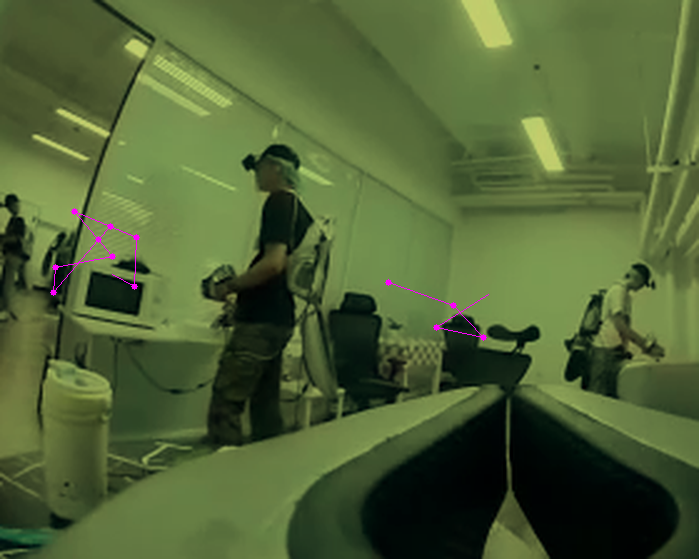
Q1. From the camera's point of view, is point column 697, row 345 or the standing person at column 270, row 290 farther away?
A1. Point column 697, row 345

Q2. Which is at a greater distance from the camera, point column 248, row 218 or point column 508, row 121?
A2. Point column 508, row 121

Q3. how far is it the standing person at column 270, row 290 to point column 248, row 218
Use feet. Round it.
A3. Roughly 4 feet

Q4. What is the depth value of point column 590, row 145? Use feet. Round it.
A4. Roughly 12 feet

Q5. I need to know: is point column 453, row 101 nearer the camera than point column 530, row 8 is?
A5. No

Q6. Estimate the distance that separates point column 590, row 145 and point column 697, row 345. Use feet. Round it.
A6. Roughly 9 feet

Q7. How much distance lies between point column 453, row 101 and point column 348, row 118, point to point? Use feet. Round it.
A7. Roughly 4 feet

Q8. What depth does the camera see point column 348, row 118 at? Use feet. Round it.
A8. Roughly 11 feet

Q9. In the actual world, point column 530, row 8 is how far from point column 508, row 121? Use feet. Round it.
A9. Roughly 6 feet

